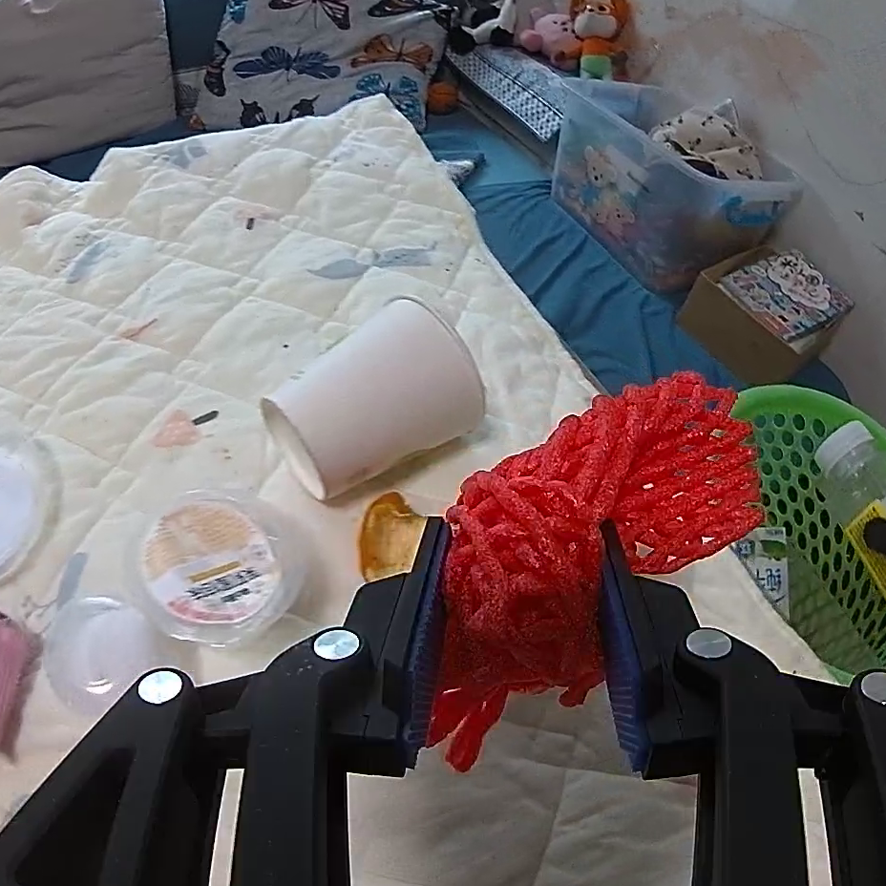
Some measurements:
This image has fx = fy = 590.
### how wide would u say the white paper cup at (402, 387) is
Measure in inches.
2.3in

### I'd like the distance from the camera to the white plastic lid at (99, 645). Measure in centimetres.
18.1cm

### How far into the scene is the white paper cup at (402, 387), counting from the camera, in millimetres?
246mm

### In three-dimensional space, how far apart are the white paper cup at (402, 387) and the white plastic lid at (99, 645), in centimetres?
17.6cm

